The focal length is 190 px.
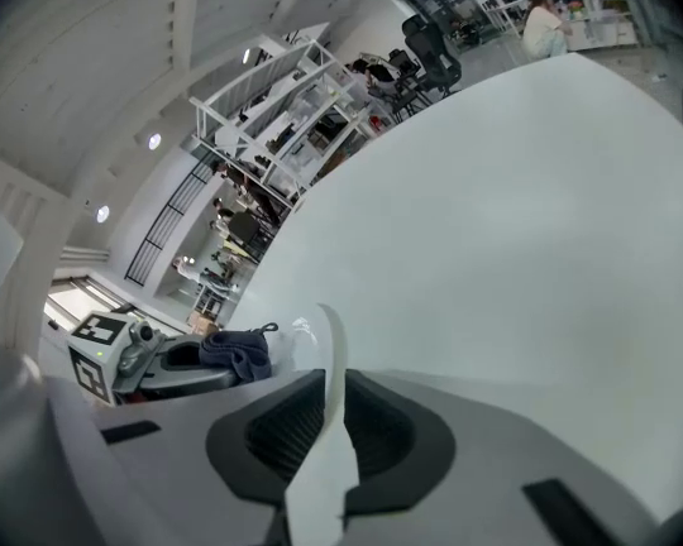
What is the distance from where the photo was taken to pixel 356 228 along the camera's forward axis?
10.48 inches

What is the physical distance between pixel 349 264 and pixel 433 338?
5.52 inches

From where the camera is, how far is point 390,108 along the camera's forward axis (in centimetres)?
244.7

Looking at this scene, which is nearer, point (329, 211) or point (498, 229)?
point (498, 229)

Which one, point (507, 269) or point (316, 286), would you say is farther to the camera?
point (316, 286)

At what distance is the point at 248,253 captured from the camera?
3.042 meters

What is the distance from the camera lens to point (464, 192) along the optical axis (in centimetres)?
15.1

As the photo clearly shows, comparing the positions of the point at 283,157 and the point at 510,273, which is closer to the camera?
the point at 510,273

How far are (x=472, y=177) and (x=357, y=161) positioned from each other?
1.031 feet

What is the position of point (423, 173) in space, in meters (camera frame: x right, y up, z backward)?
(0.099, 0.120, -0.208)

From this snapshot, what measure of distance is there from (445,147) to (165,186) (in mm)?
8488

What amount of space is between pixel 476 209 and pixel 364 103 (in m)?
3.585

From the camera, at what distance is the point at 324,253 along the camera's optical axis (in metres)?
0.302

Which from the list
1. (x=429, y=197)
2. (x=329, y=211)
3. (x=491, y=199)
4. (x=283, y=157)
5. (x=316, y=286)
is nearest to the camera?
(x=491, y=199)

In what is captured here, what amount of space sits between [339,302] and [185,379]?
0.598 feet

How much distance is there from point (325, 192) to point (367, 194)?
0.204m

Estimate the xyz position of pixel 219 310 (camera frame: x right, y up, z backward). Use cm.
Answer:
(-372.9, -113.8, -513.4)

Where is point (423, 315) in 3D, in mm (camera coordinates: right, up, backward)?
(59, -30, -130)

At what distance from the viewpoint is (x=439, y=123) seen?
0.228 metres

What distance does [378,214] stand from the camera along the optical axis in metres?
0.239

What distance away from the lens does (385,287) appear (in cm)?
17.4

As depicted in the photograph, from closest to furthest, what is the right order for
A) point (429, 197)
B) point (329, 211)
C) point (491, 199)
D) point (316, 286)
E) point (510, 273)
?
1. point (510, 273)
2. point (491, 199)
3. point (429, 197)
4. point (316, 286)
5. point (329, 211)

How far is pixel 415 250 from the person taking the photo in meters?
0.167
